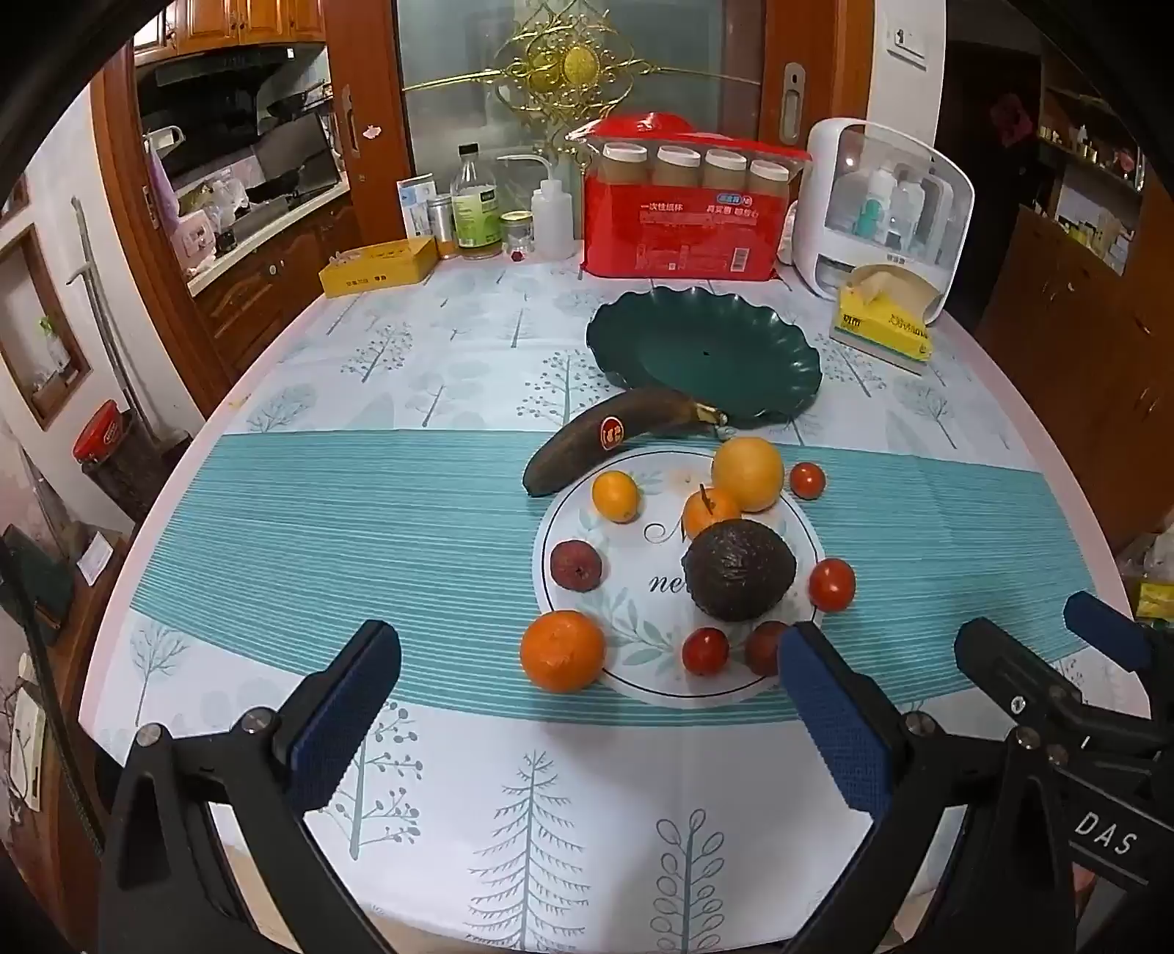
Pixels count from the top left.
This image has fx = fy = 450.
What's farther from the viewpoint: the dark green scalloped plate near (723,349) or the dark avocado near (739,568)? the dark green scalloped plate
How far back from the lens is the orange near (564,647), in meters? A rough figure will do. about 0.22 m
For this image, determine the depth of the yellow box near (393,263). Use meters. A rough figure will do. about 0.57 m
